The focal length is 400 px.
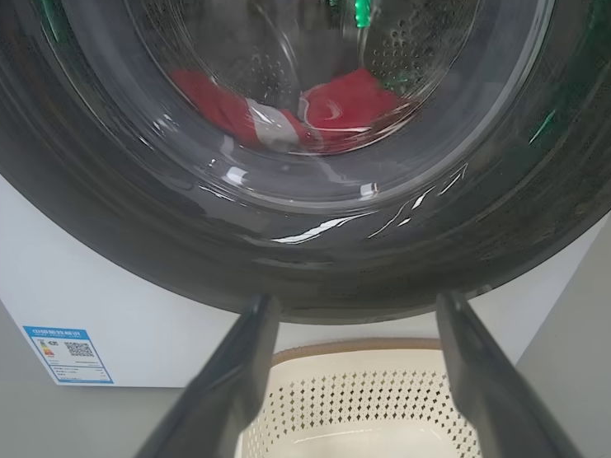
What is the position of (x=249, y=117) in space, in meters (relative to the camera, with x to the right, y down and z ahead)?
(-0.053, -0.108, 0.414)

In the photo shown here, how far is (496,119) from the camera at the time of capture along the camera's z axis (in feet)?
0.975

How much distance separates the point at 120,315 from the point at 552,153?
44.6 centimetres

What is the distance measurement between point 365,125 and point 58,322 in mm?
395

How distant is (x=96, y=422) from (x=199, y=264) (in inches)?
13.12

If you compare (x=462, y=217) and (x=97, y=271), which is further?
(x=97, y=271)

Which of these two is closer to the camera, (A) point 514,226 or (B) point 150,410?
(A) point 514,226

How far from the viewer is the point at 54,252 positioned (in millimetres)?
406

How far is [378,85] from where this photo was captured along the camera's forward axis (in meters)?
0.381

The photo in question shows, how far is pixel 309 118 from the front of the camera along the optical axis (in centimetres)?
41.4

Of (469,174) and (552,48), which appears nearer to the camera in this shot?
(552,48)

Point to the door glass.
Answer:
[291, 75]

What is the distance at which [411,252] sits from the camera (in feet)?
1.107

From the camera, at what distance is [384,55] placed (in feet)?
1.194

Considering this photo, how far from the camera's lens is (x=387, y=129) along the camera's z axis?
0.385 meters

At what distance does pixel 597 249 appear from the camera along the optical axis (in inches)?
34.42

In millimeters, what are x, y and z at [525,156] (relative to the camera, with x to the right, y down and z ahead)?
(165, -55, 288)

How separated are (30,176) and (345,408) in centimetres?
41.8

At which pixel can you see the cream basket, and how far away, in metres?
(323, 395), 0.489 metres
